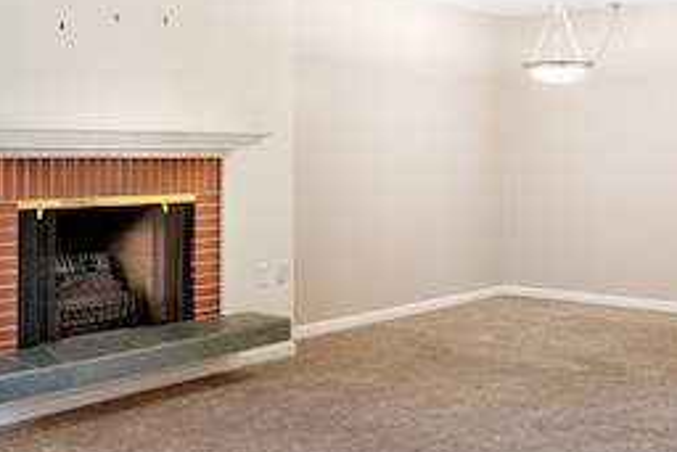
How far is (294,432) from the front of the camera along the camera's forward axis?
4123 mm

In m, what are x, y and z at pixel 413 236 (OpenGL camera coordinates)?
(0.56, -0.07, -7.04)

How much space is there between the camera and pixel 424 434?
4.08 meters

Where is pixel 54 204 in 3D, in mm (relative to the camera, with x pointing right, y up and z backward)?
(-1324, 106, -4476)

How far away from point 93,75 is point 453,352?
8.69 ft

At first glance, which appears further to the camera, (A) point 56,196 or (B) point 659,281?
(B) point 659,281

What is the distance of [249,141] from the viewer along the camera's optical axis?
5.12 meters

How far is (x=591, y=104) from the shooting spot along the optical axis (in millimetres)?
7427

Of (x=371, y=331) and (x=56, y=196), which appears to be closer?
(x=56, y=196)

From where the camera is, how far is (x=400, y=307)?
6.94m

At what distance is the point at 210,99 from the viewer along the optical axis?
515 cm

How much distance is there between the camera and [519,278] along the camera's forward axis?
7.96 meters

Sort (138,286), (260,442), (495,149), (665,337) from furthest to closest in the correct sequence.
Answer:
(495,149) > (665,337) > (138,286) > (260,442)

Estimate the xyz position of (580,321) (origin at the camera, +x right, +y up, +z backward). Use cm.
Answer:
(172, -67, -671)

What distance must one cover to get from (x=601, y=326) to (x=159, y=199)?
3.26m

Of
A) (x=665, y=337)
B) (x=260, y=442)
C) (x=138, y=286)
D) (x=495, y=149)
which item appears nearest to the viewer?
(x=260, y=442)

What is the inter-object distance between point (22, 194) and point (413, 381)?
217 centimetres

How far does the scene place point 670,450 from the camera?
383cm

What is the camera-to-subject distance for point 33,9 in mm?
4309

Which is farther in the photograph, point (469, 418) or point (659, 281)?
point (659, 281)

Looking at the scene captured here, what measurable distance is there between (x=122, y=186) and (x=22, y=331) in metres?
0.84

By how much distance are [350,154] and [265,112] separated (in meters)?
1.13

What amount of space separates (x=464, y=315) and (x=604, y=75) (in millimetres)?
2227
